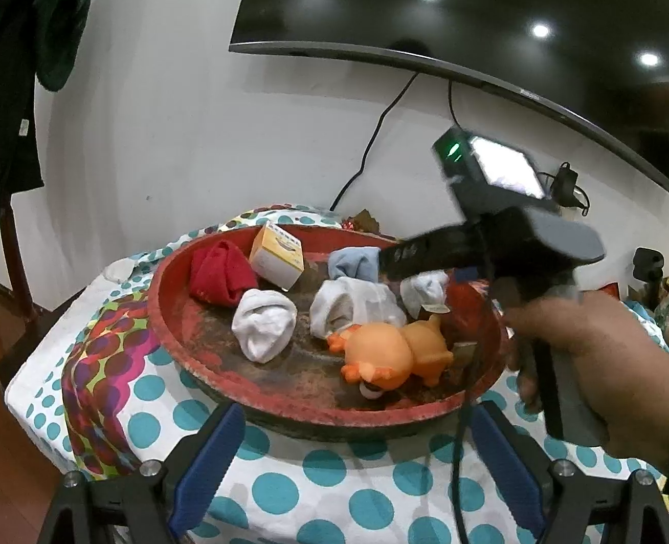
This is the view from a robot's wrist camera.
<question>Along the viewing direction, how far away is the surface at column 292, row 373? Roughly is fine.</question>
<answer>Depth: 9in.</answer>
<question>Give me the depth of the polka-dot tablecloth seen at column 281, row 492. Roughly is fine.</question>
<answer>5in or so.</answer>
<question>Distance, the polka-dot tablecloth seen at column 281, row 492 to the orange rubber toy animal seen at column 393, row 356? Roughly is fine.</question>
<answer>They're about 4in apart.</answer>
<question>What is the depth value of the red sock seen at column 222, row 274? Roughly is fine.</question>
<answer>The red sock seen at column 222, row 274 sits about 10in away.</answer>
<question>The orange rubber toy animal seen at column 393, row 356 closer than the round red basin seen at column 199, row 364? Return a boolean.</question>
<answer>False</answer>
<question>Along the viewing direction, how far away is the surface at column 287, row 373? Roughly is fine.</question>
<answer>9in or so.</answer>
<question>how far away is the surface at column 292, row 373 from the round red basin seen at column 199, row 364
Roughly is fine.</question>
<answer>roughly 3in</answer>
